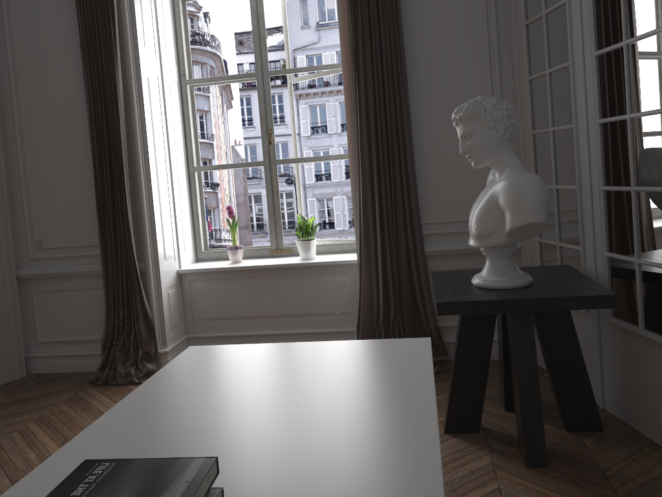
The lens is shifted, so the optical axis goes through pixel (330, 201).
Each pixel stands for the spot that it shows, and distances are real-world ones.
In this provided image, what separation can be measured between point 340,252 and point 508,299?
2350 millimetres

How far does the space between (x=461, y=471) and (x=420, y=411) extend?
1343 millimetres

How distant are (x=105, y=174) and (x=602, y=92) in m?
3.30

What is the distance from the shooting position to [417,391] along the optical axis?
1.54 meters

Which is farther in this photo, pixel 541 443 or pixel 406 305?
pixel 406 305

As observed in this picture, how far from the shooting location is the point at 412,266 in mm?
3865

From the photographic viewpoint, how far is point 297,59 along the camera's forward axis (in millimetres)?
7569

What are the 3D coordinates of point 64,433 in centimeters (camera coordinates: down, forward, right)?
(132, 327, -152)

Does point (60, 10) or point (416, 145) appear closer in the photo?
point (416, 145)

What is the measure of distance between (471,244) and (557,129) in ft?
3.20

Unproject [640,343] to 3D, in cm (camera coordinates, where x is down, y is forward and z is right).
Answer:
(66, 268, 145)

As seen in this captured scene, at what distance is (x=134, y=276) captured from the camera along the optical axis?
13.6ft

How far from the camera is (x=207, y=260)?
4.90m

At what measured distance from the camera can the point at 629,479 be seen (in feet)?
7.72

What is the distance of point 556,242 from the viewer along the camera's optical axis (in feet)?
11.0

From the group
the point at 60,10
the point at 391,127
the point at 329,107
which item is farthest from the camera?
the point at 329,107

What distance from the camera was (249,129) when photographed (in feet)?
25.1

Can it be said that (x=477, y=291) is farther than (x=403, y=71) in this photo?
No

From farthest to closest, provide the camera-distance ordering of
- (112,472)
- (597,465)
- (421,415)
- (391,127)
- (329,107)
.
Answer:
(329,107)
(391,127)
(597,465)
(421,415)
(112,472)

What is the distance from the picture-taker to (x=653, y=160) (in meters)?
2.49

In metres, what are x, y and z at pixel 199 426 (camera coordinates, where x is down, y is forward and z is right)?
(0.56, 1.43, -0.33)

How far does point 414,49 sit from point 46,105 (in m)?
2.76

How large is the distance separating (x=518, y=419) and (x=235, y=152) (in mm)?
5717
